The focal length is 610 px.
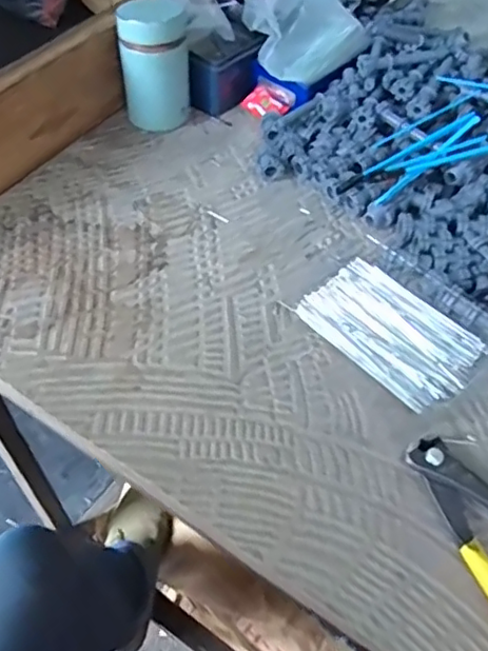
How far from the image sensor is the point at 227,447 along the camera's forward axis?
0.408m

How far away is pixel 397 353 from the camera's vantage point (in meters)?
0.451

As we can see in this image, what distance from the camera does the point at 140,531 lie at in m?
0.934

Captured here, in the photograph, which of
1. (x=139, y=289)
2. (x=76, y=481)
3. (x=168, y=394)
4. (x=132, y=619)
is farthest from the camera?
(x=76, y=481)

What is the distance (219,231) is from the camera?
0.524 m

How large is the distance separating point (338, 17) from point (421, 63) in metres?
0.095

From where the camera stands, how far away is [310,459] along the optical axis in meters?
0.405

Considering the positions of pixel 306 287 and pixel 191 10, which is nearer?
pixel 306 287

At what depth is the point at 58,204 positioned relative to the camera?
1.759 feet

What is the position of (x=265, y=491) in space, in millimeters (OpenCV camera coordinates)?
(12, 100, 391)

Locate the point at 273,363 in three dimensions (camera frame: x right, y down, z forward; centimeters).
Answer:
(2.1, 2.7, 44.5)

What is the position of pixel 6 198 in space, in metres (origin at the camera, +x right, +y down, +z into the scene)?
(-0.214, -0.115, 0.535)

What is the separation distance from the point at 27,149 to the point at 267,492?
37.0cm

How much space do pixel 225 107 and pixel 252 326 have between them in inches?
10.94

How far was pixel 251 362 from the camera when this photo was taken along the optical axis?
1.459 ft

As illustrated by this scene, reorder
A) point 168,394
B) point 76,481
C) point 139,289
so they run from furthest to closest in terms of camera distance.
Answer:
point 76,481
point 139,289
point 168,394

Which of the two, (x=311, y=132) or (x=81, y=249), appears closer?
(x=81, y=249)

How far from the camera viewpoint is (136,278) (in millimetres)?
490

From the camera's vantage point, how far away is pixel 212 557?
3.054 feet

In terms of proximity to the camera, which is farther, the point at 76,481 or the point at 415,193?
the point at 76,481

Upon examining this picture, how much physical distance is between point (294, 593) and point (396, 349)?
18.1 cm

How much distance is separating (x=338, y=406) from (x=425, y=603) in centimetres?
12.4

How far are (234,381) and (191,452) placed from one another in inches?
2.33
